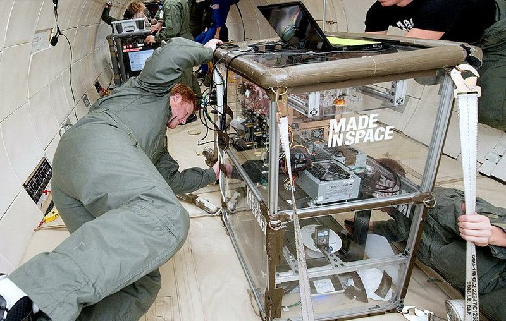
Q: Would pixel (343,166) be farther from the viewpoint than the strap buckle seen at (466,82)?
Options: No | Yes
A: Yes
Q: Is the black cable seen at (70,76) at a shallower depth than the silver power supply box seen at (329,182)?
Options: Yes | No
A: No
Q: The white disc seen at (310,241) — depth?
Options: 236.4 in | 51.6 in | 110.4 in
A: 51.6 in
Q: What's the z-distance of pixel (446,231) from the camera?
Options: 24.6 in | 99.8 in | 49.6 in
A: 49.6 in
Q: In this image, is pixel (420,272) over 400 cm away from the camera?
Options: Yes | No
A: No
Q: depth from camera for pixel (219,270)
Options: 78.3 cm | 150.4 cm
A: 150.4 cm
